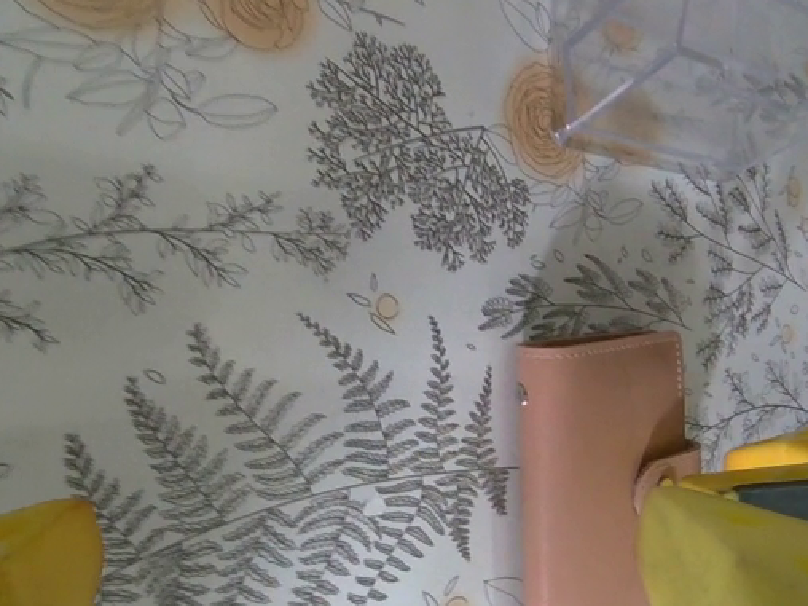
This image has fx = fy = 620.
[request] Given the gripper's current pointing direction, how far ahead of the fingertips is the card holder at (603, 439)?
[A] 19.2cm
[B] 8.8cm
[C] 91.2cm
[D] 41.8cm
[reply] B
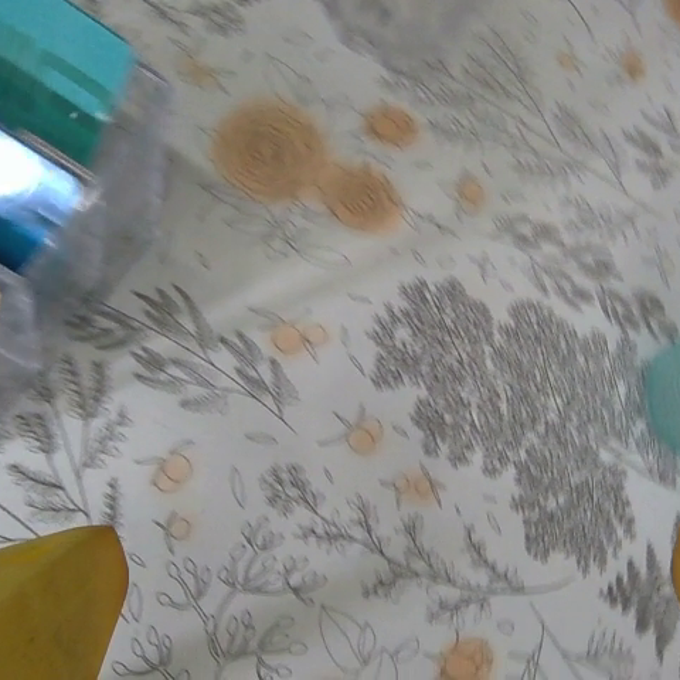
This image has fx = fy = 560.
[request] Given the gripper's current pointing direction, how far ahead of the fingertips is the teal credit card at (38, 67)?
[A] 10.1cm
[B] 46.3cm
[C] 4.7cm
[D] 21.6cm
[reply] A
